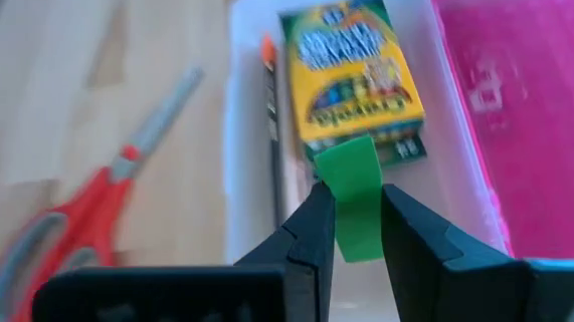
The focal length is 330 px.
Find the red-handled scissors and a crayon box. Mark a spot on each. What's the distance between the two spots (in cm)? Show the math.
Red-handled scissors: pixel (81, 221), depth ≈ 20.2 cm
Crayon box: pixel (356, 99), depth ≈ 18.9 cm
Difference in the image plane ≈ 18.5 cm
Depth difference = 20.2 - 18.9 = 1.3 cm
Straight-line distance = √(difference in the image plane² + depth difference²) = √(18.5² + 1.3²) = 18.5 cm
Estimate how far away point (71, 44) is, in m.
0.27
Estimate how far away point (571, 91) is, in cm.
20.9
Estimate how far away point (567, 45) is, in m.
0.22
